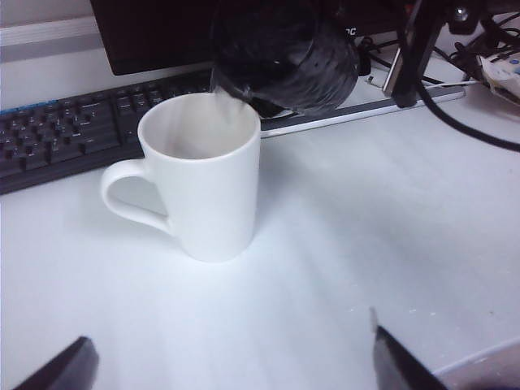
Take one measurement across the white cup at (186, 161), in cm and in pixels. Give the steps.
Actual size ≈ 10.3 cm
Opposite edges: (137, 133), (256, 201)
Size in pixels = sqrt((256 - 137)^2 + (201 - 133)^2) = 137 px
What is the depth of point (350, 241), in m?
0.344
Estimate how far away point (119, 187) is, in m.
0.394
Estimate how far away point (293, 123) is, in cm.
46.2
